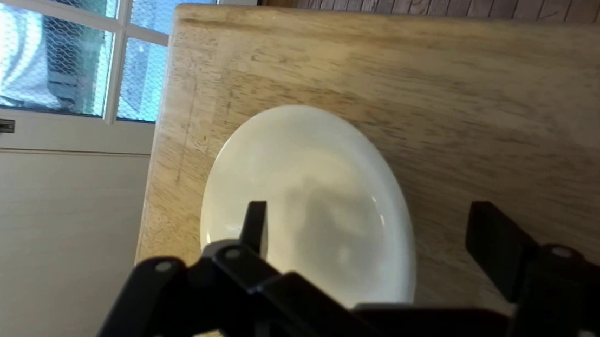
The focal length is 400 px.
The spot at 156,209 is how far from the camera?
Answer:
around 33.3 cm
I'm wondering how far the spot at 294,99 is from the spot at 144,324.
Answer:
around 16.4 cm
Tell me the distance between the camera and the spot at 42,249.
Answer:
around 120.3 cm
